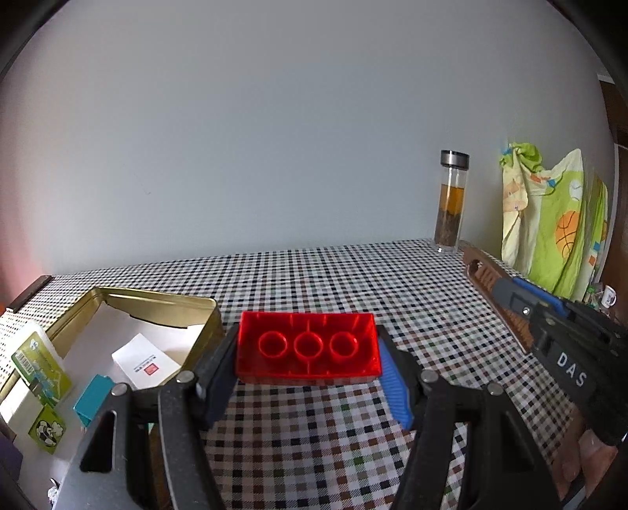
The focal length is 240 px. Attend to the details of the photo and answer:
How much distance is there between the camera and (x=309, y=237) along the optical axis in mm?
460

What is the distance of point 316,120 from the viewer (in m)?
0.365

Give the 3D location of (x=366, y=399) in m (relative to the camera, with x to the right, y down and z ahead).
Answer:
(0.048, 0.107, 0.170)

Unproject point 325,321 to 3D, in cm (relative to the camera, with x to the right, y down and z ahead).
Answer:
(0.8, 2.5, 10.8)

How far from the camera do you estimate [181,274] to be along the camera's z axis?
1.202 feet

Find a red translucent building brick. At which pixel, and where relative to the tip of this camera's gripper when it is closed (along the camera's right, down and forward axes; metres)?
(307,346), offset (0.000, 0.000, -0.029)

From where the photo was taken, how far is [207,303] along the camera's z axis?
0.209 m

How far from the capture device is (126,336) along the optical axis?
0.681ft

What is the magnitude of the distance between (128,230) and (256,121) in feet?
1.075

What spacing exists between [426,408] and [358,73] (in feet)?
1.620

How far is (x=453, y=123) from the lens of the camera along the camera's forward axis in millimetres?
397

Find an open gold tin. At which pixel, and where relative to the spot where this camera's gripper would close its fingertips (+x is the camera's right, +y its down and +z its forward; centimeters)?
[157,305], offset (-16.1, 0.5, 9.1)

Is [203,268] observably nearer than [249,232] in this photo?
Yes

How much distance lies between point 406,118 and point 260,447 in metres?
0.548

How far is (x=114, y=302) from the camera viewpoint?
225mm

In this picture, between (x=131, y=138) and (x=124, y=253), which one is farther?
(x=124, y=253)

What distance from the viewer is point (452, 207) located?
414 mm

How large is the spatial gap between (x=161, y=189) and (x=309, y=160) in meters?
0.280

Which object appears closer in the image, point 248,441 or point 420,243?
point 248,441

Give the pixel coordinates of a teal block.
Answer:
(92,397)
